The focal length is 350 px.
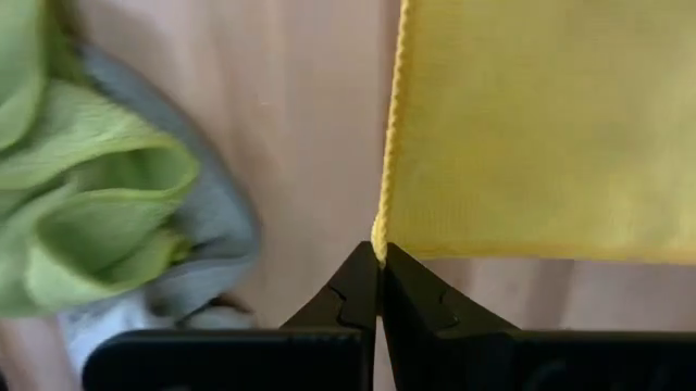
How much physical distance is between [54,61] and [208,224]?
97 millimetres

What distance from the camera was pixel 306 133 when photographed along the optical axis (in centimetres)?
15.9

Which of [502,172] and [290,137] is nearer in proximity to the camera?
[502,172]

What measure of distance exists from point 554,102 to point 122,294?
0.676ft

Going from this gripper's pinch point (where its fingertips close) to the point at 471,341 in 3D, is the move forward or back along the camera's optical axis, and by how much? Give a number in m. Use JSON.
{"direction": "back", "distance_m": 0.064}

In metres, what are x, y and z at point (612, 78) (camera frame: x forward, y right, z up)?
(0.123, 0.093, 0.043)

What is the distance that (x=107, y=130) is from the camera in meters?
0.149

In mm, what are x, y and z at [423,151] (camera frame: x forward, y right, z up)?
(137, 28, 18)

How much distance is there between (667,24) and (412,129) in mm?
89

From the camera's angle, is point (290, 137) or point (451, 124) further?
point (290, 137)

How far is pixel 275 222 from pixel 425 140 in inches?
3.43

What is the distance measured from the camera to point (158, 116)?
16.6cm

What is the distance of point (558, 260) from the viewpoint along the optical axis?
0.503ft

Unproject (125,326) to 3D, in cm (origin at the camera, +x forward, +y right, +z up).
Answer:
(16.3, -10.5, -6.0)

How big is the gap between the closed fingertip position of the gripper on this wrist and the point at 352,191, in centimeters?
6.0

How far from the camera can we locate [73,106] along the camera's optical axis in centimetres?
15.4

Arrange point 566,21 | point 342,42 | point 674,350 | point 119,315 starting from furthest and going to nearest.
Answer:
1. point 119,315
2. point 342,42
3. point 566,21
4. point 674,350

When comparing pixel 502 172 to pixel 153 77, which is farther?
pixel 153 77

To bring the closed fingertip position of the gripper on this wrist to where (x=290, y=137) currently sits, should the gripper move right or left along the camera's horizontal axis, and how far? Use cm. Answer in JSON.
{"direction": "left", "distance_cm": 3.8}

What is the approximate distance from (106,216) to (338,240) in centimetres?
10.3

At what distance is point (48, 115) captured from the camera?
6.02 inches

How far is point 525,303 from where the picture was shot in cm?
16.4

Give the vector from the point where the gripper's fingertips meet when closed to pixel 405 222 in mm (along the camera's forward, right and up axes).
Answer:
(32, 12, 10)

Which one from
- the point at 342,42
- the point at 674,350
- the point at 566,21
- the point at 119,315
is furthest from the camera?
the point at 119,315

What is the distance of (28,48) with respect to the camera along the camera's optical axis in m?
0.144

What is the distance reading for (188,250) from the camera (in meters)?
0.177

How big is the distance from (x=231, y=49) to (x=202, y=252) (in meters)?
0.100
